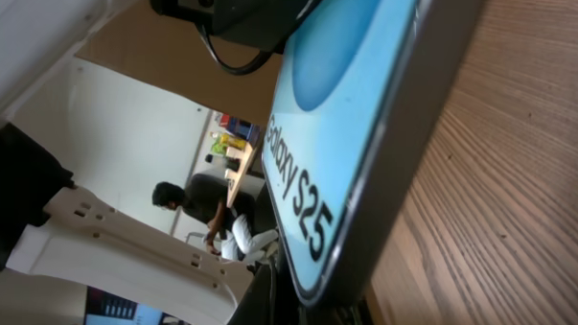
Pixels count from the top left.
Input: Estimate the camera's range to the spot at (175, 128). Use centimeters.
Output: 270.5 centimeters
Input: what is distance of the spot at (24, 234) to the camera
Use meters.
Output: 0.225 meters
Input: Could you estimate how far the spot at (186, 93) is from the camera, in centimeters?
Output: 77.3 centimeters
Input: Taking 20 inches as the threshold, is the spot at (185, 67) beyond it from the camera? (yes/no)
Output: yes
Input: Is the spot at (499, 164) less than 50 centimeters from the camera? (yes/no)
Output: yes
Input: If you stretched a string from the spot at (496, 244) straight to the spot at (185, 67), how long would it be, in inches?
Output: 27.9 inches
